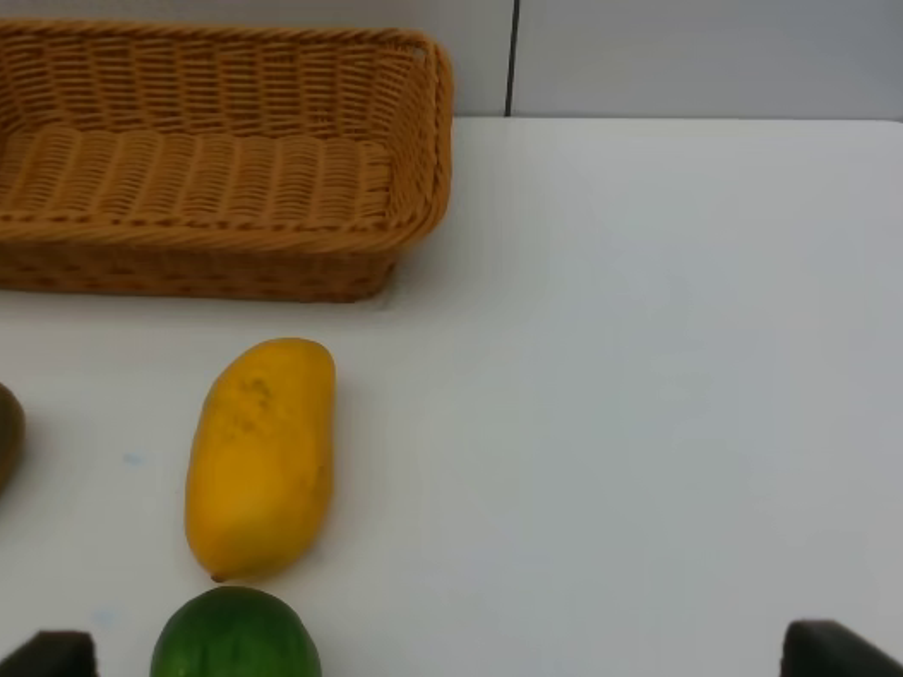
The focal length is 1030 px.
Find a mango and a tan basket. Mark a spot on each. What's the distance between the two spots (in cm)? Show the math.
Mango: at (263, 453), depth ≈ 40.7 cm
Tan basket: at (160, 161), depth ≈ 60.1 cm
Gap across the image ≈ 18.4 cm
Depth gap = 60.1 − 40.7 = 19.4 cm
Straight-line distance = √(gap across the image² + depth gap²) = √(18.4² + 19.4²) = 26.7 cm
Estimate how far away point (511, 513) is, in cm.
44.8
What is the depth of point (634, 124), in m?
0.63
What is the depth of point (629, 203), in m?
0.58
